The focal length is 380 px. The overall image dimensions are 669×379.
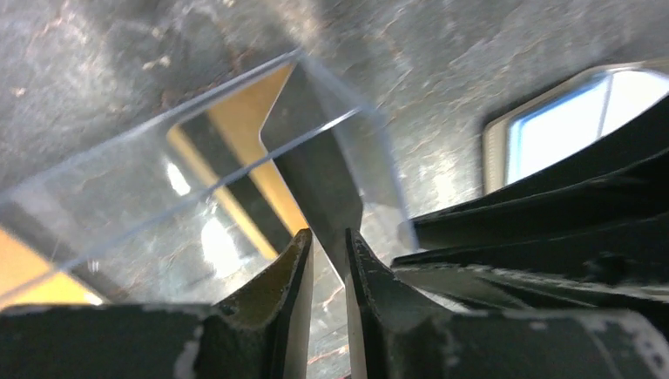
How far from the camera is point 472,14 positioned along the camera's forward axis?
170mm

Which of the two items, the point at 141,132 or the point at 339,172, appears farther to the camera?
the point at 141,132

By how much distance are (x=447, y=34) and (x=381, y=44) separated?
0.110 feet

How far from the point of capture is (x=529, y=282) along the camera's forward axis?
0.11 meters

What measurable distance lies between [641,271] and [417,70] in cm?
12.1

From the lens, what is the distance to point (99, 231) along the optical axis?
164mm

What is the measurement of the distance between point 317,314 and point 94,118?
18.1 centimetres

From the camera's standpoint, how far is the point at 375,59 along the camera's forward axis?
0.543ft

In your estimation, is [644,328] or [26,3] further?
[26,3]

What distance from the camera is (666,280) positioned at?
8.3 cm

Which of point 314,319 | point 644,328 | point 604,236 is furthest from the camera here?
point 314,319

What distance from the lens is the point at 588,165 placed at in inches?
4.55

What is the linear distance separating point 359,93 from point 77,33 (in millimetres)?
108

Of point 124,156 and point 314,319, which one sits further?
point 314,319

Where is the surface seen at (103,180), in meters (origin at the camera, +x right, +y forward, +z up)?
(-0.094, 0.152, 0.004)

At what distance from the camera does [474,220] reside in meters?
0.14

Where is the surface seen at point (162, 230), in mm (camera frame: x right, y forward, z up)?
(-80, 175, -19)

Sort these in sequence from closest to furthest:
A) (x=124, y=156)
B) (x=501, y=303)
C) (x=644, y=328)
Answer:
(x=644, y=328) < (x=501, y=303) < (x=124, y=156)

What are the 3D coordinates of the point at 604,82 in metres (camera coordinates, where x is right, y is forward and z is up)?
(0.154, 0.214, 0.061)

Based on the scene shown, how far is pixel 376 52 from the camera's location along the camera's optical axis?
0.16 metres

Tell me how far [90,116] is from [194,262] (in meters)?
0.09

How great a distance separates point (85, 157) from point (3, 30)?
4.7 centimetres

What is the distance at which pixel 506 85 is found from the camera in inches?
7.95
